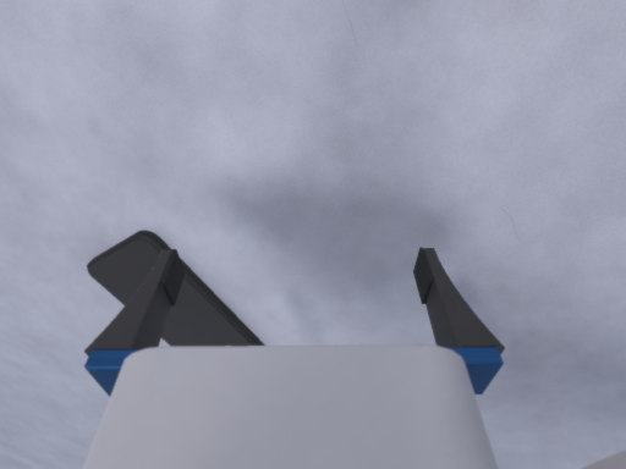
Estimate the true distance between the phone @ (x=193, y=303) and the spot at pixel (x=342, y=1). Report lengths in centimeters.
My estimate is 19.5 cm.
Give me the depth of the phone @ (x=193, y=303). Report lengths in centimeters.
Estimated at 25.0 cm.
Measure the spot at pixel (x=621, y=292) to the spot at pixel (x=17, y=360), straight line. Report lengths in centimeters.
About 50.7 cm.
How far is the spot at pixel (x=439, y=81) from where the picture was taken? Report lengths in centimeters.
About 14.6 cm.
